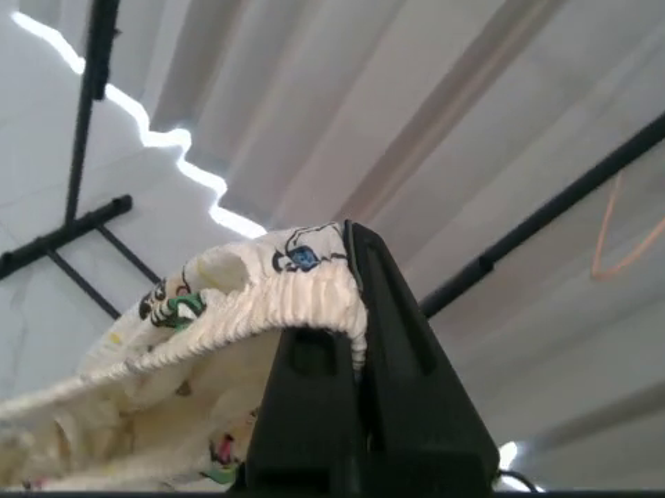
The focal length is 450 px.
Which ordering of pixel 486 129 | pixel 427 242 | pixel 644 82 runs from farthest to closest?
pixel 427 242
pixel 486 129
pixel 644 82

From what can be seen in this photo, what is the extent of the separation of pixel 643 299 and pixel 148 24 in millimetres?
1320

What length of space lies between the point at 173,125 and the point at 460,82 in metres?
0.842

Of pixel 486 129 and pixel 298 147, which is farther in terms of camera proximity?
pixel 298 147

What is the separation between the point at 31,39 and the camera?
53.79 inches

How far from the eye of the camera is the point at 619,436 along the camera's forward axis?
1.093m

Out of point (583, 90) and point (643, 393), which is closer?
point (583, 90)

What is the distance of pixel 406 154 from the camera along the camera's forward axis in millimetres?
992

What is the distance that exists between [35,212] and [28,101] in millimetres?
404

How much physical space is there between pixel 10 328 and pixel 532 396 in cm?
120.7

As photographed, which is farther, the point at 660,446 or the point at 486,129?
the point at 660,446

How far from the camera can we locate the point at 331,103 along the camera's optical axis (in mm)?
1008

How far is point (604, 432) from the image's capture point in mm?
1103

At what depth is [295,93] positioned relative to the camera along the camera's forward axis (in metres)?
1.037

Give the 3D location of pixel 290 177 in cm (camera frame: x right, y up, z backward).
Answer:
(-11.1, 18.6, -115.8)

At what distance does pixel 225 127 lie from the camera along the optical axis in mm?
1188

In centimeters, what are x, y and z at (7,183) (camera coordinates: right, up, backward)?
(-83.2, 16.9, -108.4)

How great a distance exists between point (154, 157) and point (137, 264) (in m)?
0.394

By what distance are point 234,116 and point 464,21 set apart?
604 millimetres

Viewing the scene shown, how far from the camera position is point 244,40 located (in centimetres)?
105.2

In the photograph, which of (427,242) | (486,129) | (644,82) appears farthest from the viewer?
(427,242)

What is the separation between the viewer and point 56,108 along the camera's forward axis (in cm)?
127.7

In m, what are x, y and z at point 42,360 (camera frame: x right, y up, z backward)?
(-0.625, -0.240, -0.916)
